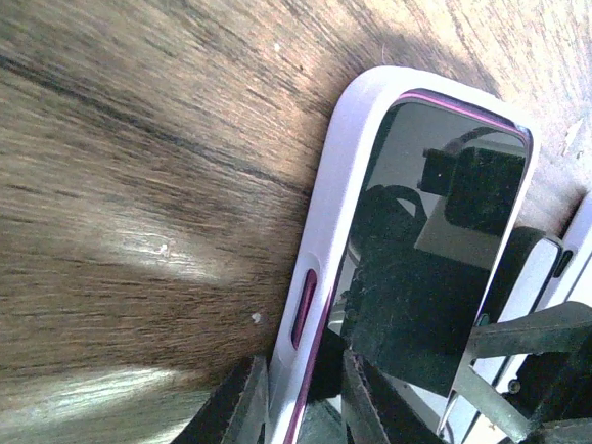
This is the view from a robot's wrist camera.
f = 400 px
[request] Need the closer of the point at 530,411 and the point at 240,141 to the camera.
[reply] the point at 240,141
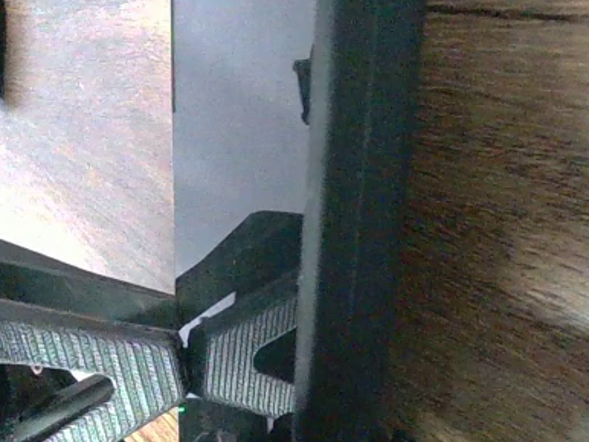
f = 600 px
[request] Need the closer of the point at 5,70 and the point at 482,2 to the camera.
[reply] the point at 482,2
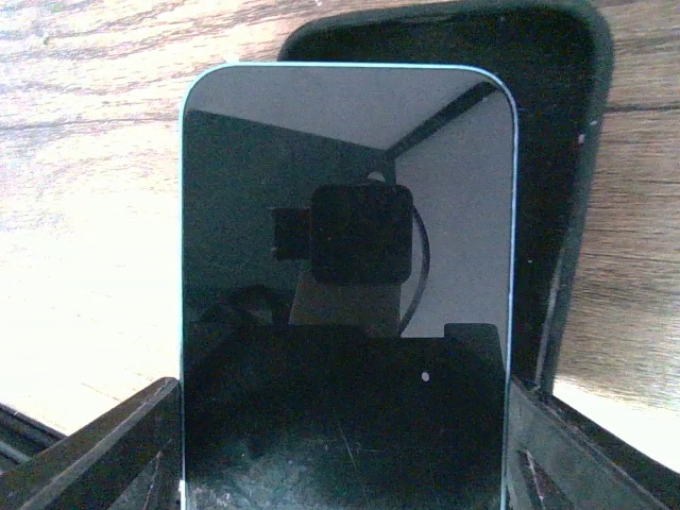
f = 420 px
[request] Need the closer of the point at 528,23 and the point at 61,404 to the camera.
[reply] the point at 528,23
